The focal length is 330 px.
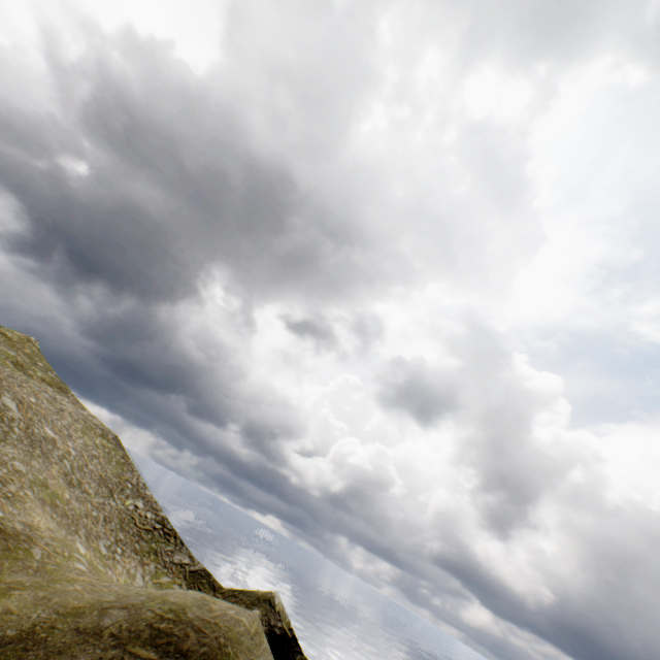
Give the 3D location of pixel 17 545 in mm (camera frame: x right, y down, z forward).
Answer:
(-16242, 11158, 17125)

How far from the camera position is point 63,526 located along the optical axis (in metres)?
24.8

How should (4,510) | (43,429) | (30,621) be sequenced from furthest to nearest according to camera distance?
(43,429) → (4,510) → (30,621)

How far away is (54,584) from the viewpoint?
50.4 ft

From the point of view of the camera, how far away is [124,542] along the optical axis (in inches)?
1267

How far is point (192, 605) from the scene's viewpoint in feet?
51.3

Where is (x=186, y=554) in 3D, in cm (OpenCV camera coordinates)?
(-1588, 2477, 3644)

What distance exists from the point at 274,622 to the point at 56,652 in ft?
84.2

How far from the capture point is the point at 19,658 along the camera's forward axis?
11219 millimetres

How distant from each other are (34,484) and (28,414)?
30.5ft

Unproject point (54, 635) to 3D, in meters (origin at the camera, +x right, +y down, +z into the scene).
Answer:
(-10.26, 11.37, 12.27)

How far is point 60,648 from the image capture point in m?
11.9

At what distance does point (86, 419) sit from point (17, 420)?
715 inches

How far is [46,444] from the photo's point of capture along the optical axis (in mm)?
30172

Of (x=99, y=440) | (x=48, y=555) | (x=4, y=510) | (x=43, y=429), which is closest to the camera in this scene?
(x=48, y=555)

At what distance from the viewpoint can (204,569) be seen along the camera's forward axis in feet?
117

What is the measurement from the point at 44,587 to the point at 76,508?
1732cm

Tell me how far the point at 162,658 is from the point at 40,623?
495 centimetres

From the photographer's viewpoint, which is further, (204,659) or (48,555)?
(48,555)

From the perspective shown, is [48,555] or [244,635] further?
[48,555]

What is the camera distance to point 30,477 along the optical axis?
80.4 feet

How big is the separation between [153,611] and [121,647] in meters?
1.89

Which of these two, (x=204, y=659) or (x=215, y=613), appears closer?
(x=204, y=659)
